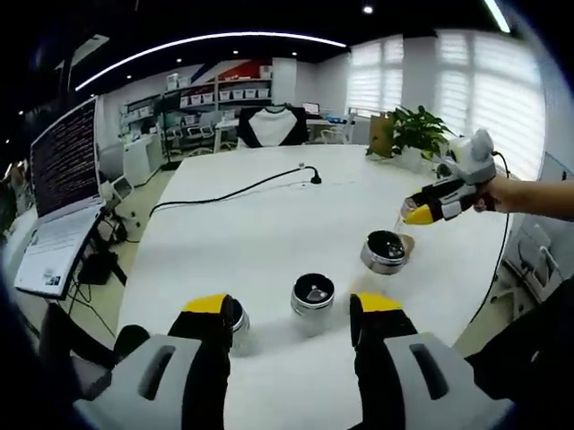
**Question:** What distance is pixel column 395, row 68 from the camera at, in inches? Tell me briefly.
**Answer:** The distance between the lens and pixel column 395, row 68 is 83.1 in.

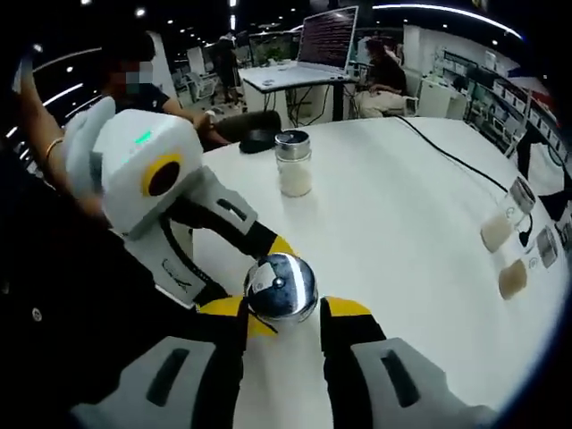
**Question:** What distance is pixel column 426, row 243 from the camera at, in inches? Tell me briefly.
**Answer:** The distance between the lens and pixel column 426, row 243 is 7.8 in.

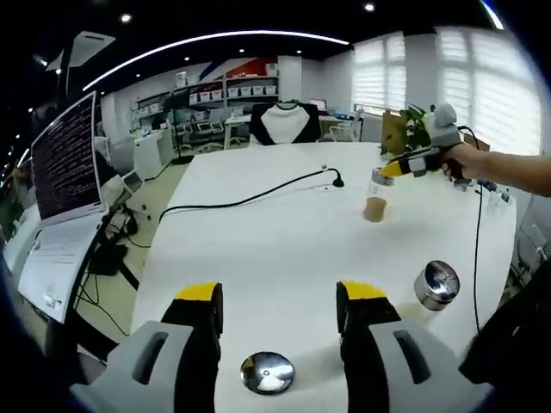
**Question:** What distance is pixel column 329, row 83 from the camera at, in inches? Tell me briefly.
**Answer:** The distance between the lens and pixel column 329, row 83 is 159.0 in.

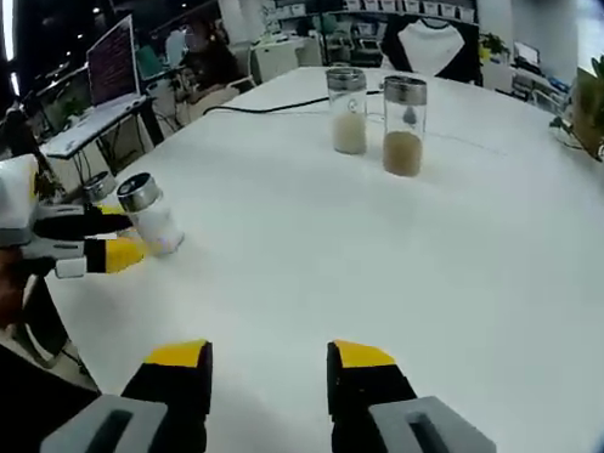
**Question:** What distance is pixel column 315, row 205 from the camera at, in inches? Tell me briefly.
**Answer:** The distance between the lens and pixel column 315, row 205 is 11.7 in.

